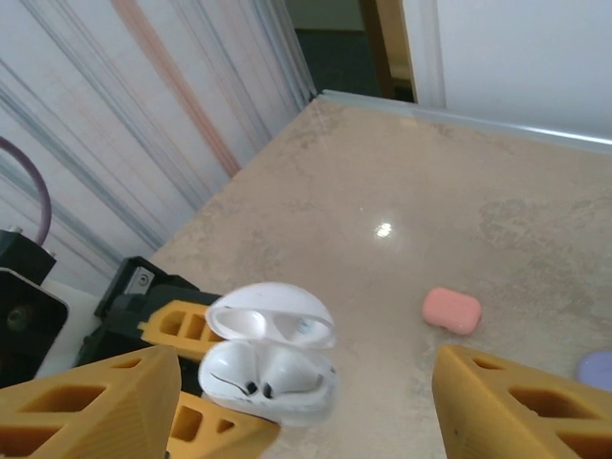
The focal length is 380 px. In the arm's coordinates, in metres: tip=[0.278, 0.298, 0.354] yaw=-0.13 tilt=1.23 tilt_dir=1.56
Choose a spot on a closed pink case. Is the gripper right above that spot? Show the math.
Closed pink case: pixel (451, 311)
Going straight down, the gripper lands: below the image
Gap right in the image ≈ 0.058 m
Gap up in the image ≈ 0.174 m
Image right, in the arm's axes = (cos(yaw), sin(yaw)) = (cos(-0.13), sin(-0.13)) = (0.992, -0.130)
Image up, in the arm's axes = (-sin(yaw), cos(yaw)) = (0.130, 0.992)
Move = gap right × image right + gap up × image up = 0.058 × (0.992, -0.130) + 0.174 × (0.130, 0.992) = (0.080, 0.165) m
Target = tip + move = (0.278, 0.298) + (0.080, 0.165) = (0.358, 0.463) m
Length of the move = √(0.080² + 0.165²) = 0.183 m
Lined up (within 0.02 m)? 0.183 ≥ 0.02, so no
